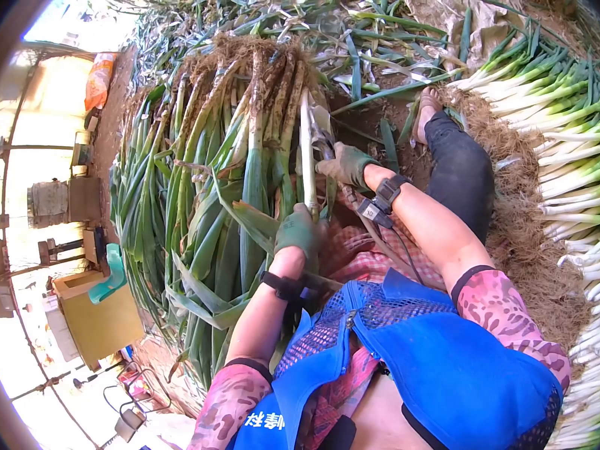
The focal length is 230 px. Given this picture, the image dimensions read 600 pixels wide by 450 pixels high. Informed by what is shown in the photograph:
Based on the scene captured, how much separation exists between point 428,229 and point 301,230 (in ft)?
0.68

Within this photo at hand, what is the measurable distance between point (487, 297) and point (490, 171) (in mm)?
253

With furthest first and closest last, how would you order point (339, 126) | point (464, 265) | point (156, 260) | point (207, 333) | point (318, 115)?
1. point (339, 126)
2. point (156, 260)
3. point (318, 115)
4. point (207, 333)
5. point (464, 265)

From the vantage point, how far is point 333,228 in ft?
1.77

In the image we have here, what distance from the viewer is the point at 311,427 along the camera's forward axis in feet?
0.45

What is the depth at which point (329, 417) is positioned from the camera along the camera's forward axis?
0.461 ft

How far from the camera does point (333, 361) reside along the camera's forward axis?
0.20 metres

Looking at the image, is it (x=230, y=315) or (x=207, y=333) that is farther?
(x=207, y=333)

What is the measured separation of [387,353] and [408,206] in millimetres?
237

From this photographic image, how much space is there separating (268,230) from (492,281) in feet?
1.27

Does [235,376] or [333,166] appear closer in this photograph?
[235,376]

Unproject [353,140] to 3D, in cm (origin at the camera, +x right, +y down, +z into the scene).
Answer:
(19.0, -31.0, 79.0)

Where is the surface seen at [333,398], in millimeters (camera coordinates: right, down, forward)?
(27, 158, 165)

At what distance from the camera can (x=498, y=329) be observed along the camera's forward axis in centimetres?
14.4

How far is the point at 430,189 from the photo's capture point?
16.00 inches

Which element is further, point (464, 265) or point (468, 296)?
point (464, 265)

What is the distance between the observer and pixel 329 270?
47.6 centimetres

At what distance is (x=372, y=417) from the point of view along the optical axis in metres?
0.14

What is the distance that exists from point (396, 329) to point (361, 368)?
54mm

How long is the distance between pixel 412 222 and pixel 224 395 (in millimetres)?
357

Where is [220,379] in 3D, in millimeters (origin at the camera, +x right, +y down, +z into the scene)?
(-107, 195, 235)

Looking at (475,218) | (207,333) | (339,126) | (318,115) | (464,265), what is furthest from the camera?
(339,126)

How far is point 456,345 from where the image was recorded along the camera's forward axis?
15.4 cm
